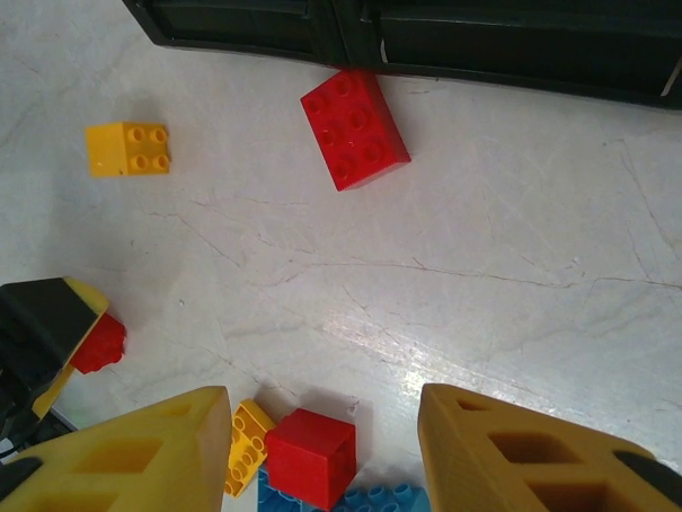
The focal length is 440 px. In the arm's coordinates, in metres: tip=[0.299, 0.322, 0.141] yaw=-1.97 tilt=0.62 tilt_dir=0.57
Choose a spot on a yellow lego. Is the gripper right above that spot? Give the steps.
Yellow lego: pixel (124, 148)
Where the gripper would land: (463, 288)
Offset right in the picture ≈ -0.187 m
Offset up in the picture ≈ 0.071 m
Picture right, in the arm's axes = (cos(yaw), sin(yaw)) = (cos(-1.97), sin(-1.97)) = (-0.389, -0.921)
Picture up, in the arm's axes = (-sin(yaw), cos(yaw)) = (0.921, -0.389)
Move = offset right * picture right + offset up * picture up = -0.187 * (-0.389, -0.921) + 0.071 * (0.921, -0.389) = (0.138, 0.145) m
Target = tip + move = (0.299, 0.322) + (0.138, 0.145) = (0.437, 0.467) m
Length of the move = sqrt(0.138^2 + 0.145^2) = 0.200 m
Lined up (within 0.02 m)? 0.200 >= 0.02, so no
